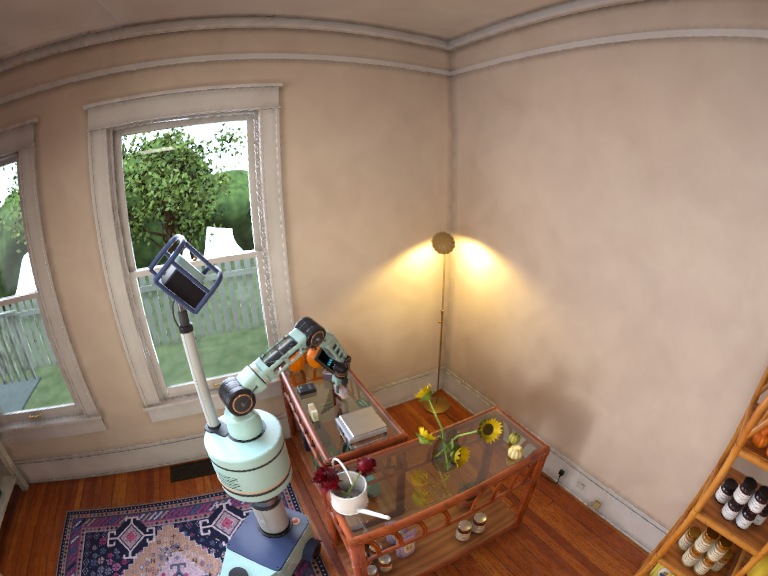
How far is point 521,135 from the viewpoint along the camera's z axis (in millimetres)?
1893

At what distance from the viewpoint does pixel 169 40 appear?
1.415 m

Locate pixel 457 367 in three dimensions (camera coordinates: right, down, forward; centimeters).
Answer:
(61.9, 67.0, 291.7)

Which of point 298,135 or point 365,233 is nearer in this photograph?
point 298,135

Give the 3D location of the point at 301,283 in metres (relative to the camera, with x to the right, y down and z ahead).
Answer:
(-0.531, -0.029, 2.260)

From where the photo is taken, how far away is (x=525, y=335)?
2.172 metres

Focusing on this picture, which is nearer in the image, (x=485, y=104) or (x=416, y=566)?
(x=416, y=566)

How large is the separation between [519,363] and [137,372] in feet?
8.252

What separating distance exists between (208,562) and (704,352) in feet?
8.977

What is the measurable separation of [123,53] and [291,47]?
1015 mm

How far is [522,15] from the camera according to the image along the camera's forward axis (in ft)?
5.077

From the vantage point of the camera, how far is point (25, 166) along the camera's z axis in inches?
46.93

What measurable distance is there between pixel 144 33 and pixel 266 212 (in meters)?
1.346

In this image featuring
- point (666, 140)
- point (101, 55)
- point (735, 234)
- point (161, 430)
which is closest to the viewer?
point (735, 234)

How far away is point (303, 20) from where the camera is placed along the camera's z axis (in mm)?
1686

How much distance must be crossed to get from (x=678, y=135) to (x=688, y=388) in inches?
45.05

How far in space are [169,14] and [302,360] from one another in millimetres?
2200

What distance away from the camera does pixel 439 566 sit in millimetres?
1425

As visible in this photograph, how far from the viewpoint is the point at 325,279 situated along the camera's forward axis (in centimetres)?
233.1

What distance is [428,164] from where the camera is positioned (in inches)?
95.91

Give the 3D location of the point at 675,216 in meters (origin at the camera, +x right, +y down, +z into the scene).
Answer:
(1.281, -0.314, 1.181)

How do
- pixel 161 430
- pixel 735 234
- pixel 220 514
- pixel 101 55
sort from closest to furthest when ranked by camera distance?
pixel 735 234
pixel 101 55
pixel 220 514
pixel 161 430

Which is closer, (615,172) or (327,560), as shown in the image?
(615,172)
